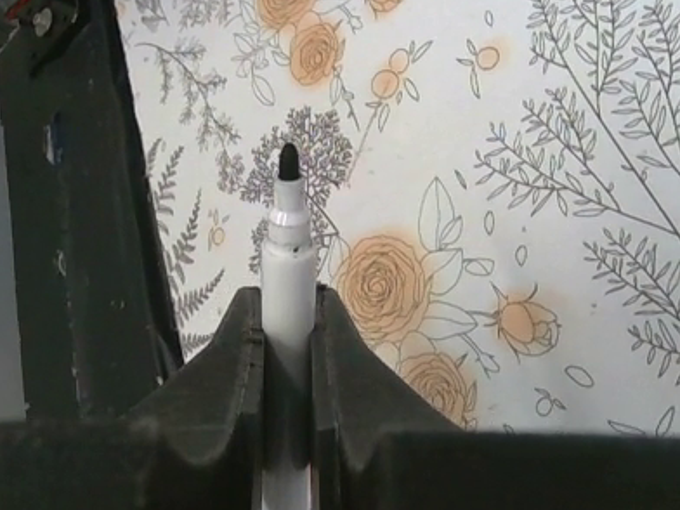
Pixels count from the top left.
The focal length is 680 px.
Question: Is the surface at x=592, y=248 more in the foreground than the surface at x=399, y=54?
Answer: yes

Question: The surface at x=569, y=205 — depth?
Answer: approximately 21cm

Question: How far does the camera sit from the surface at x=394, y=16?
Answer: approximately 26cm

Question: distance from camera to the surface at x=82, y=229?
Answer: approximately 38cm

